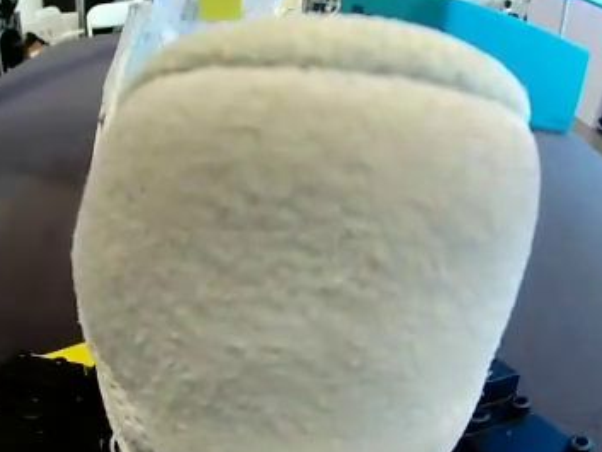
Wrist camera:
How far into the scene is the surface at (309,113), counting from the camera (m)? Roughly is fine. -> 0.04 metres
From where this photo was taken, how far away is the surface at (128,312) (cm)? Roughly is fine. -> 5 centimetres
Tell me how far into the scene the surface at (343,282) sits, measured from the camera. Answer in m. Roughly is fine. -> 0.04 metres
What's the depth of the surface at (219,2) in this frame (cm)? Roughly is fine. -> 17 centimetres
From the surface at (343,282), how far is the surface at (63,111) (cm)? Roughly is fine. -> 39 centimetres
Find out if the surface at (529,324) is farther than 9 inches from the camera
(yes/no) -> no
